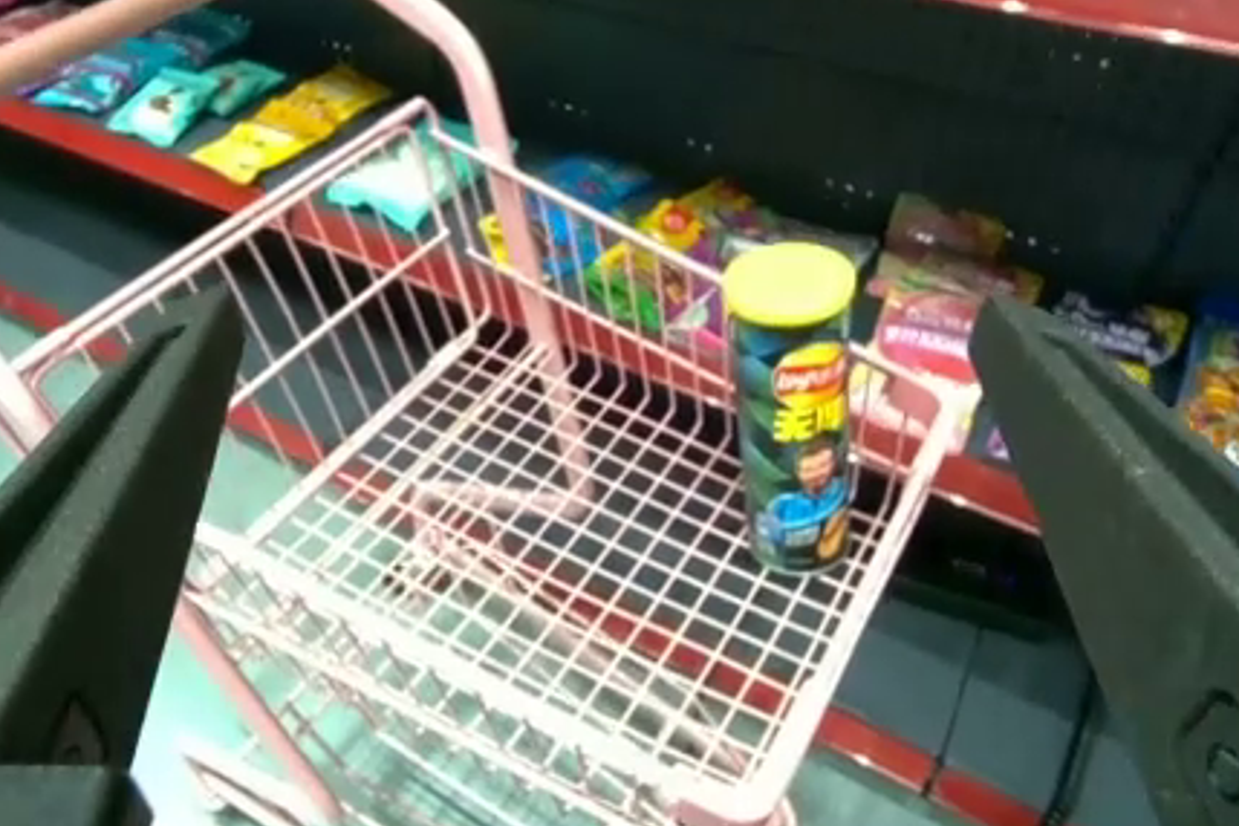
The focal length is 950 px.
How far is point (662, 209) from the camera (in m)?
1.003
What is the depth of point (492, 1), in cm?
109.3
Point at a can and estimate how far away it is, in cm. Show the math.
Pixel: (789, 281)
Edges: (740, 407), (844, 407)
Size in the image = 844 - 740 = 104 px
Real size ≈ 5.5 cm
Distance from the camera = focal length * real size / size in the image = 950 * 5.5 / 104 = 50.2 cm
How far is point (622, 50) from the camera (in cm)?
104.7
